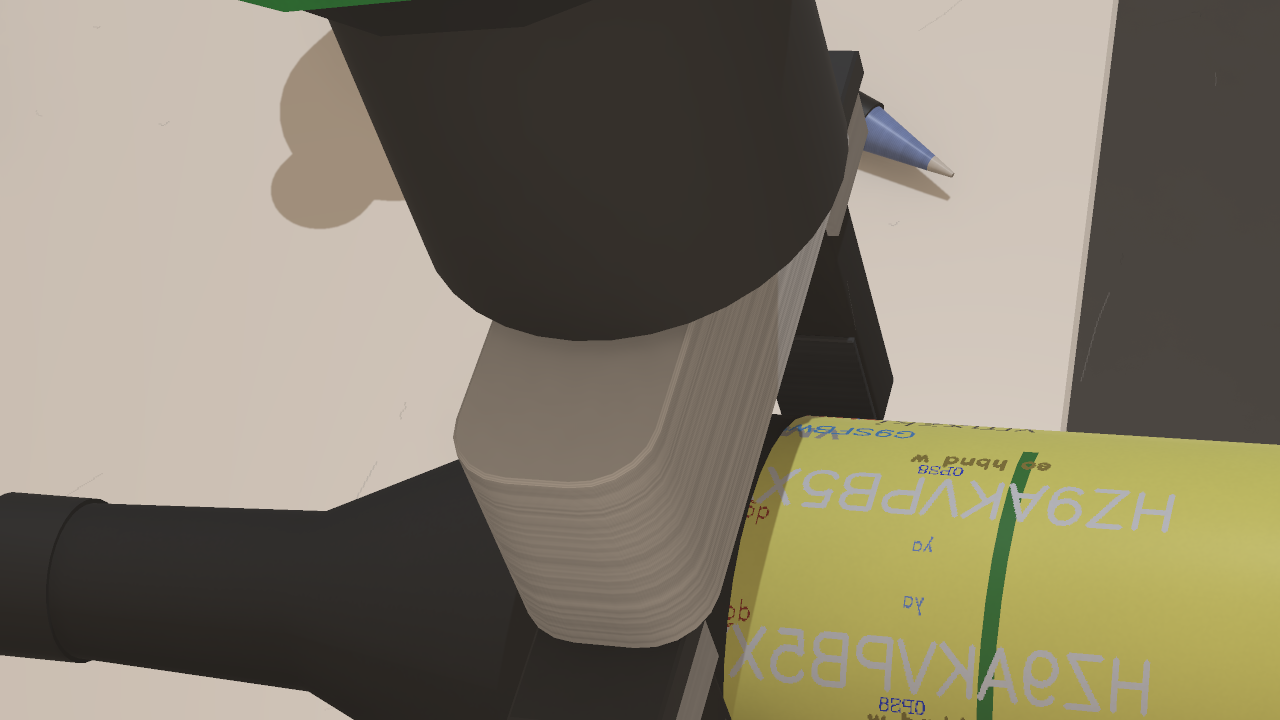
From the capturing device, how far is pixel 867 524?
46.4cm

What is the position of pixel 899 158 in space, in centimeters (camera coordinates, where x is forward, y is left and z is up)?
(101.5, -8.8, 6.8)

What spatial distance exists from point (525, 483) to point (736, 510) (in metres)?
0.044

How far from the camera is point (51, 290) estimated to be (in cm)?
100.0

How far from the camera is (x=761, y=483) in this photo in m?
0.475

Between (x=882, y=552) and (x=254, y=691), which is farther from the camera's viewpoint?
(x=254, y=691)

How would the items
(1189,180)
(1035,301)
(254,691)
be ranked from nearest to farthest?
(254,691)
(1035,301)
(1189,180)

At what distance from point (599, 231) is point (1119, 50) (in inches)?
62.86

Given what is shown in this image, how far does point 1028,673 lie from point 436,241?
11.7 cm

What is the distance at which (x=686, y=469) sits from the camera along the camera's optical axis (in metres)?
0.398

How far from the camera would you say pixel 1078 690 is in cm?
44.6

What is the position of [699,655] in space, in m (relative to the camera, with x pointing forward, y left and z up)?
(0.422, -0.008, -0.042)

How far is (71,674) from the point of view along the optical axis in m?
0.918

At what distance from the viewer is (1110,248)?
1.844 m

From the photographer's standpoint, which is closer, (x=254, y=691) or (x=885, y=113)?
(x=254, y=691)

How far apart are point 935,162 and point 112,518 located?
52.3cm

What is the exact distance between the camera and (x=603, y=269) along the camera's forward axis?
385mm

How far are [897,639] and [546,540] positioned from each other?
8.0 cm

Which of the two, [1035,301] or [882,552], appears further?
[1035,301]

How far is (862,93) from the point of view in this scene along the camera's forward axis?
3.352ft

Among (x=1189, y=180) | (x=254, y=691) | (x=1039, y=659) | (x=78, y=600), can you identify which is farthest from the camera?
(x=1189, y=180)

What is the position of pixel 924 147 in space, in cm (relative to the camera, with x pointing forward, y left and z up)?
(101.3, -9.6, 7.2)

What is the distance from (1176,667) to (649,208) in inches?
4.70
